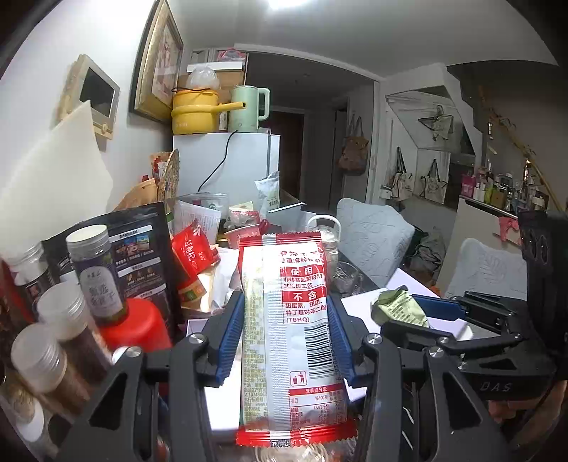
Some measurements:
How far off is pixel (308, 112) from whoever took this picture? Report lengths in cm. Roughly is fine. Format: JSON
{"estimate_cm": 346}
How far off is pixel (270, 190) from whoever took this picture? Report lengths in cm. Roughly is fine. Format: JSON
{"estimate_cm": 71}
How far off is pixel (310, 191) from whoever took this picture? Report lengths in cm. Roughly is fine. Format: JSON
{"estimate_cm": 375}
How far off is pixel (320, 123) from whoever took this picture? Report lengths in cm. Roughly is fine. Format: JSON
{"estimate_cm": 321}
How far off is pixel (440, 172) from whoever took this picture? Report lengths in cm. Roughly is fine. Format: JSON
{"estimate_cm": 202}
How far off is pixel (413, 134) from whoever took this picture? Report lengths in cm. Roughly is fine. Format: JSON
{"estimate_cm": 183}
